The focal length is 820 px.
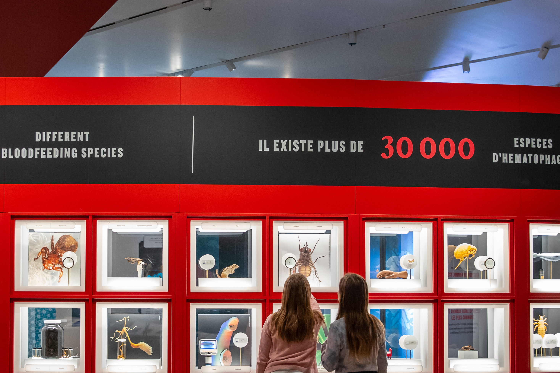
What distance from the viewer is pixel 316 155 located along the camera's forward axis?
5629 mm

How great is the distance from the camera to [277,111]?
5.62 m

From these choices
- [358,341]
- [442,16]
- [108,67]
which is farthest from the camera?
[108,67]

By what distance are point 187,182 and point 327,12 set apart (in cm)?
518

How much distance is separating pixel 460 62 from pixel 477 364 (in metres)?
7.09

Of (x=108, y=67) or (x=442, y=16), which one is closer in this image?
(x=442, y=16)

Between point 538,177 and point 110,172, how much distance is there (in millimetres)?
2994

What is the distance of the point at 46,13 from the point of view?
754 centimetres

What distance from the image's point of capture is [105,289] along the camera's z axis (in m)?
5.37

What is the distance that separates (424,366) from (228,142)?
6.67 feet

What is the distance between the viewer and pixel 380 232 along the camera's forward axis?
18.7 feet

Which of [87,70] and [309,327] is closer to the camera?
[309,327]

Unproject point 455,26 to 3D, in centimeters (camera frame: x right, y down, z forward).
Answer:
(214, -196, 1057)

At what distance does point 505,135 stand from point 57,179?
3121 millimetres

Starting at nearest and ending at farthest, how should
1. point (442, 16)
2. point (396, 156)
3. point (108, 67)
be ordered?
point (396, 156), point (442, 16), point (108, 67)

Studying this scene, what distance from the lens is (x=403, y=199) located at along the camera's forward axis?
5734 millimetres

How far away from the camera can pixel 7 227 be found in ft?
17.5

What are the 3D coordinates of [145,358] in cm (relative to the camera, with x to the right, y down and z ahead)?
(-91, 116, 539)

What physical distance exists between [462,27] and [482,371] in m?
5.95

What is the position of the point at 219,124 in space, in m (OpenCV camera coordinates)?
(-0.41, -0.41, 5.54)

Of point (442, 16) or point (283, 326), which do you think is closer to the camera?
point (283, 326)

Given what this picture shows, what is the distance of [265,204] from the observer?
18.1 ft

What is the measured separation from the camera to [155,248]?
5442 mm
